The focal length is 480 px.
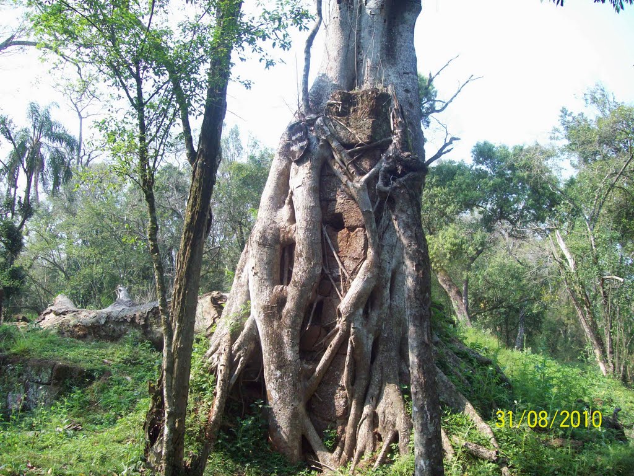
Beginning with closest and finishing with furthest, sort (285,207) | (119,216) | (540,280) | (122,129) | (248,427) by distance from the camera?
(122,129)
(248,427)
(285,207)
(540,280)
(119,216)

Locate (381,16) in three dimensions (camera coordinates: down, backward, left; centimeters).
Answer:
(-344, -742, -100)

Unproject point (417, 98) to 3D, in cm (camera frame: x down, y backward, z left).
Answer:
(-199, -681, -144)

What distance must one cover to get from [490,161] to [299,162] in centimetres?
1661

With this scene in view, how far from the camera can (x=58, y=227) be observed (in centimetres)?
2050

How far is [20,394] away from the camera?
21.2ft

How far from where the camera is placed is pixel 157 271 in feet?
13.5

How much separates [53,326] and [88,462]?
546cm

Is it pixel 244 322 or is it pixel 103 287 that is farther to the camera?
pixel 103 287

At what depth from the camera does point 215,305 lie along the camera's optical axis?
7559mm

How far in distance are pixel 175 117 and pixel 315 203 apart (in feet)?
6.48

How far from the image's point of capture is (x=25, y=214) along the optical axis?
52.5ft

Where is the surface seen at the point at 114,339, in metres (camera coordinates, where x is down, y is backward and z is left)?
(1.90, -8.89, 3.77)

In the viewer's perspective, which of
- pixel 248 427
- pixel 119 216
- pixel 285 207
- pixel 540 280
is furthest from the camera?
pixel 119 216

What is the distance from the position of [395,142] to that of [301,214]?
5.56ft

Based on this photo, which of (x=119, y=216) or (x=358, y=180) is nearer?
(x=358, y=180)

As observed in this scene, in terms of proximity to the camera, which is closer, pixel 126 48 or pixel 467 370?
pixel 126 48

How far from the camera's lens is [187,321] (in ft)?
13.6

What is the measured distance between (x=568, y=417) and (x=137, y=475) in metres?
4.50

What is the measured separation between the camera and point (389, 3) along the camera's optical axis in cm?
740

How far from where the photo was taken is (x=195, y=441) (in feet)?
15.7

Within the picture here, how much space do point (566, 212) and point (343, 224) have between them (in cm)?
1080

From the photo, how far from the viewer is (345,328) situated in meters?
5.26
